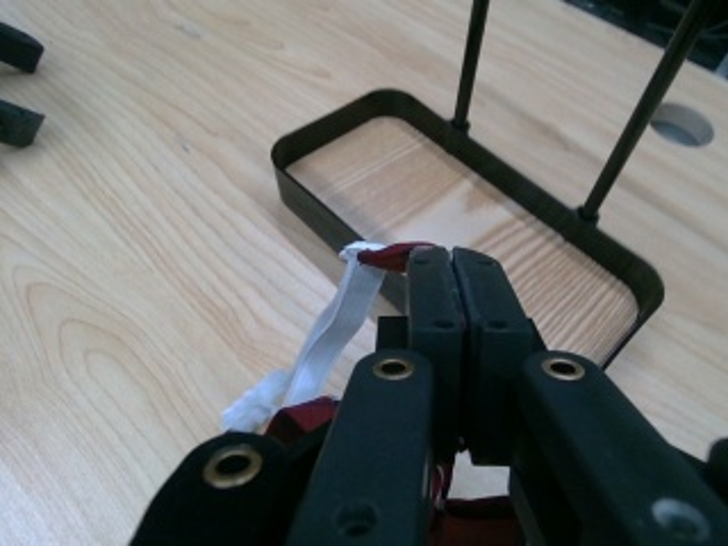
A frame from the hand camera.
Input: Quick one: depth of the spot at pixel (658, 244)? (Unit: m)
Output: 0.274 m.
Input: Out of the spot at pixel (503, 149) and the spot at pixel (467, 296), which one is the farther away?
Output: The spot at pixel (503, 149).
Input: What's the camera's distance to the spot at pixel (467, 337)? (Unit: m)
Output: 0.083 m.
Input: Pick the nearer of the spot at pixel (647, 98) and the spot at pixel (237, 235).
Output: The spot at pixel (647, 98).
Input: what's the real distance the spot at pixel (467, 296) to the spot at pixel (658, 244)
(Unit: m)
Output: 0.240 m.
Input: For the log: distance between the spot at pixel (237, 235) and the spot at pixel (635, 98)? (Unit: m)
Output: 0.303 m.
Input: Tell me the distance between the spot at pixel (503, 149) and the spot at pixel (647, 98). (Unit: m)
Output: 0.137 m.
